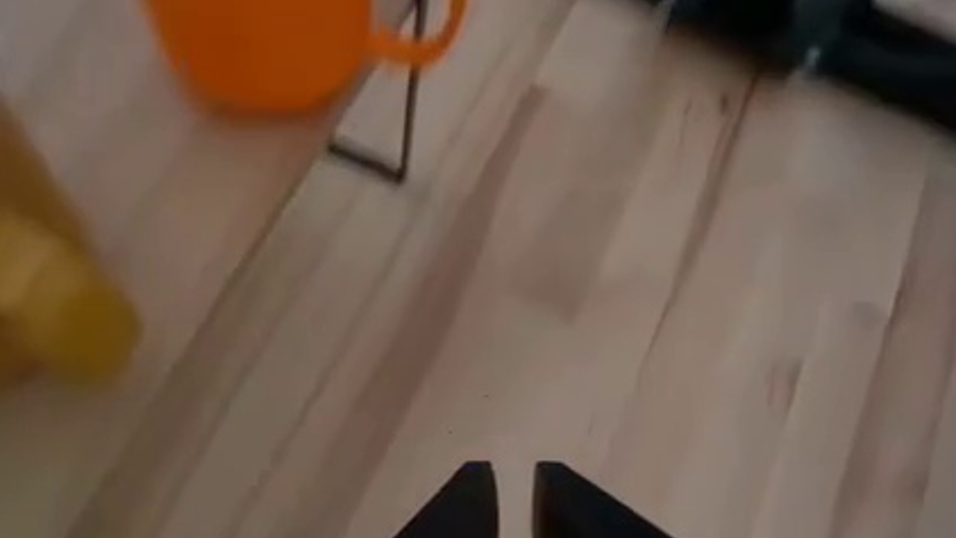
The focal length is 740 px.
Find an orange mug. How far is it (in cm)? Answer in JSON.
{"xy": [273, 39], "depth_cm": 25.3}
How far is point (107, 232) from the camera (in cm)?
26.8
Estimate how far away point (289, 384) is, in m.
0.41
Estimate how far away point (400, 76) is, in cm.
49.1
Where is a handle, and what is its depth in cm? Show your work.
Position in the image: (1, 259)
Endpoints: (4, 329), (70, 242)
Apparent size = sqrt((70 - 4)^2 + (329 - 242)^2) = 109 px
Real size: about 2.7 cm
Depth = focal length * real size / apparent size = 740 * 2.7 / 109 = 18.3 cm
